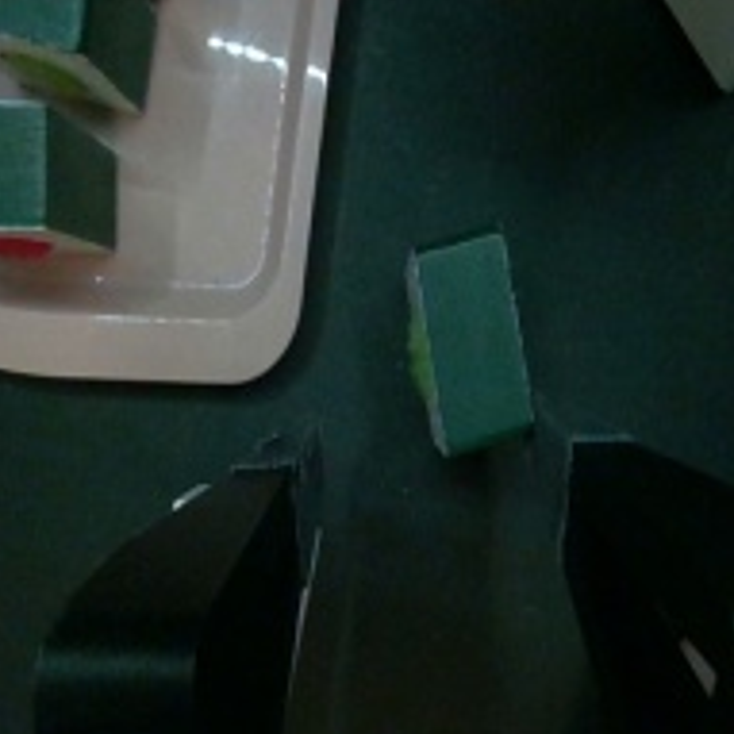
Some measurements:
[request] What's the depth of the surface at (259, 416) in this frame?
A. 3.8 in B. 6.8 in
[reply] B
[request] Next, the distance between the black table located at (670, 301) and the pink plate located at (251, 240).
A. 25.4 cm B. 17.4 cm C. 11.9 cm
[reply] C
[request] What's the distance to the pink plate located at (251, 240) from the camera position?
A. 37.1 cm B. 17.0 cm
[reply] B
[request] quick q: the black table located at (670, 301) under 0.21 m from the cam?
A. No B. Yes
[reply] B
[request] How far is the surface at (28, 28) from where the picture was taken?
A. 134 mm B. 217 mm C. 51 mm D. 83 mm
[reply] A
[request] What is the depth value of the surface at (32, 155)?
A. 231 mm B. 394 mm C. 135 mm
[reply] C
